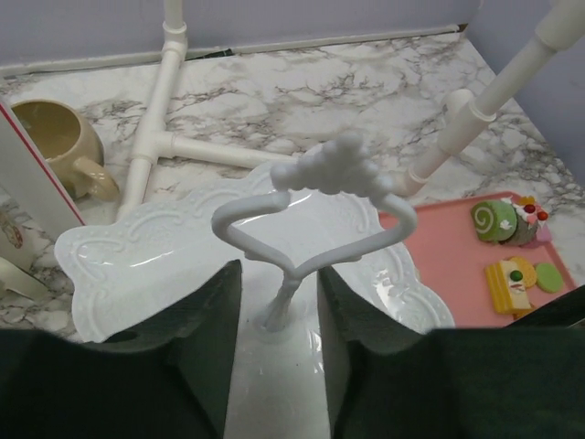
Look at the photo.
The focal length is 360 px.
In this photo, the way the small toy pastry at pixel (506, 285) must go, left or right, to reach the white tiered-stand plate at pixel (131, 267) is left.
Horizontal move in the image needed to bring the beige mug at pixel (64, 136) to the small toy pastry at pixel (506, 285): right.
toward the beige mug at pixel (64, 136), the camera-relative depth direction for the white tiered-stand plate at pixel (131, 267): farther
